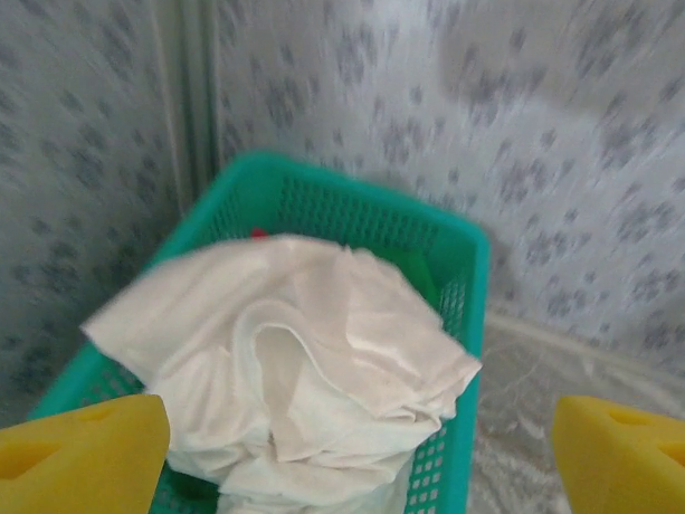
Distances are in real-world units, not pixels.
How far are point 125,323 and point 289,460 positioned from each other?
0.446 feet

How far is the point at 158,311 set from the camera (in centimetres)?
28.9

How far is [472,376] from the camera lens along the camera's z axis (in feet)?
1.01

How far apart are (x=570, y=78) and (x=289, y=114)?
0.24 meters

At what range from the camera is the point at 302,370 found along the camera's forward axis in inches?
10.49

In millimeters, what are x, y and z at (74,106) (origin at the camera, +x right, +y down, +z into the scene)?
(-184, -103, 302)

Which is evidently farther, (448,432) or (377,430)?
(448,432)

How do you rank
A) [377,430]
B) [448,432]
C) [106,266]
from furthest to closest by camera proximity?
[106,266] > [448,432] > [377,430]

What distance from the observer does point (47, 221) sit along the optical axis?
0.31 meters

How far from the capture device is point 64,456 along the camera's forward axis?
0.07 metres

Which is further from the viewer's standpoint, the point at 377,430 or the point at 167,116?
the point at 167,116

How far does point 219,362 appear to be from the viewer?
10.50 inches

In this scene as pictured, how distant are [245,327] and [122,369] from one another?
111 mm

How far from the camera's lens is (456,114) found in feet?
1.21

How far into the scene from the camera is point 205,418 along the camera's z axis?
0.829ft

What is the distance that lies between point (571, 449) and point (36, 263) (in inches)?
13.74

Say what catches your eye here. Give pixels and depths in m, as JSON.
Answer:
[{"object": "teal basket", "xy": [325, 193], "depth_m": 0.444}, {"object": "cream-white t-shirt", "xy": [292, 365], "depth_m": 0.268}]

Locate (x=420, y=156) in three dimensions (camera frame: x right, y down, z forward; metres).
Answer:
(0.073, -0.093, 0.407)
